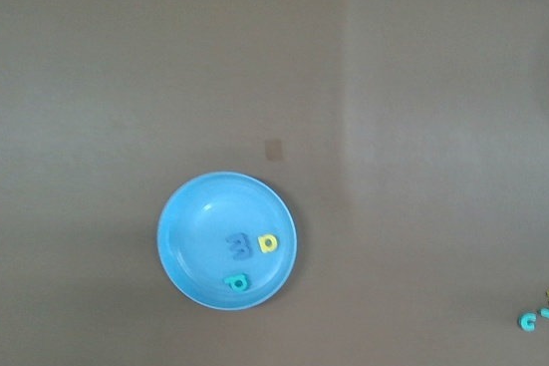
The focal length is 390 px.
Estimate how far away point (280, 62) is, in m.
0.534
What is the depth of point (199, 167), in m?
0.558
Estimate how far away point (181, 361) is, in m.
0.605
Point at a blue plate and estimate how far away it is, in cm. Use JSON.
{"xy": [226, 236], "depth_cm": 56.8}
